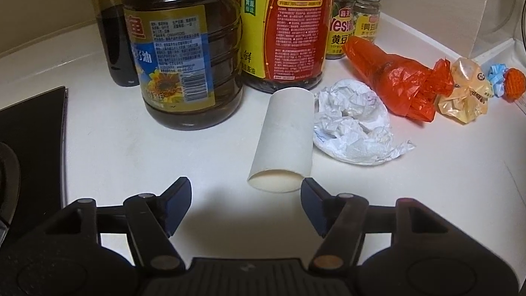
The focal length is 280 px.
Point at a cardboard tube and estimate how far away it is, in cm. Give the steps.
Position in the image: (284, 140)
Endpoints: (260, 133), (313, 148)
Apparent size = √((313 − 260)² + (148 − 133)²) = 55 px
Actual size ≈ 4.8 cm
Distance = focal length × actual size / apparent size = 280 × 4.8 / 55 = 24.4 cm
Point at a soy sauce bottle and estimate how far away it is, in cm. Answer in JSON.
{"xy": [288, 27], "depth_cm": 27.0}
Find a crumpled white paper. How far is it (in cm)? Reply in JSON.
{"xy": [354, 125], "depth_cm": 23.7}
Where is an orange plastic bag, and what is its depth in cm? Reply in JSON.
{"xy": [392, 76], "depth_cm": 28.3}
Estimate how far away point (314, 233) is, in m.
0.194
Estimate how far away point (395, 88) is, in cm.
28.0
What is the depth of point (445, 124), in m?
0.286
